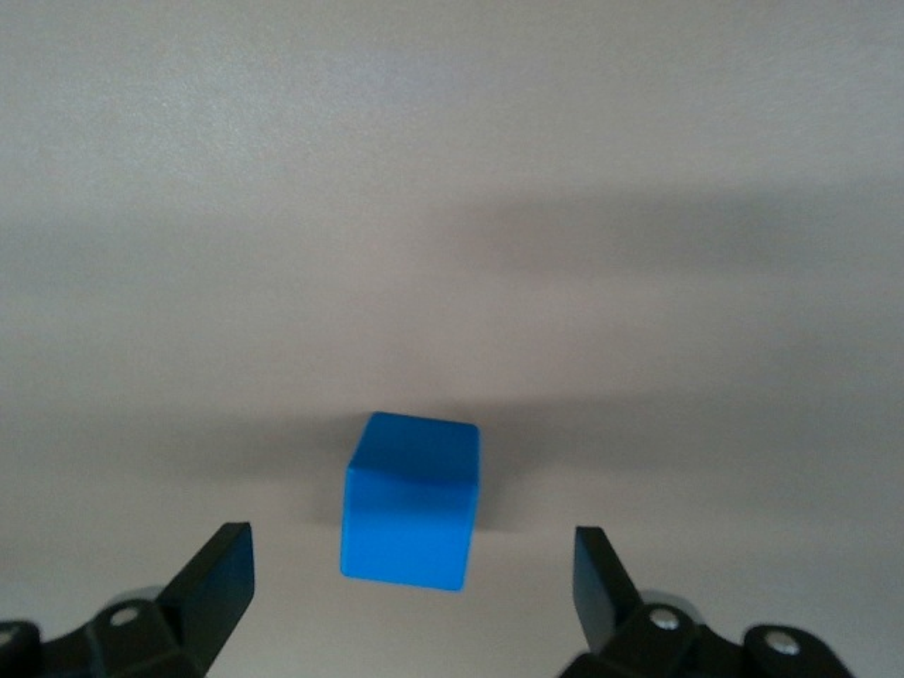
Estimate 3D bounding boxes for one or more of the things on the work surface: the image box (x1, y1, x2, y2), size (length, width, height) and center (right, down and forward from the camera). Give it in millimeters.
blue cube: [340, 412, 480, 590], [50, 48, 49], [-16, 64, 228] mm

